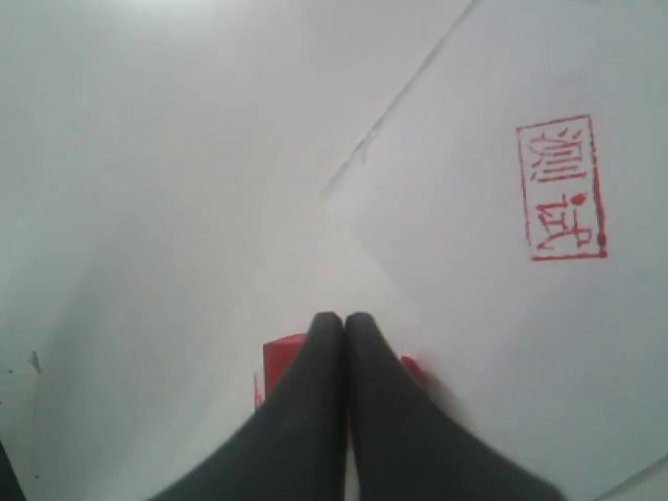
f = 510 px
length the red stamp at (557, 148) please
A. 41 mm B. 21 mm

A

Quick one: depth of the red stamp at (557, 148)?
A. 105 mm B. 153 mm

B

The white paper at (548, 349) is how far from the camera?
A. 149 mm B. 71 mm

A

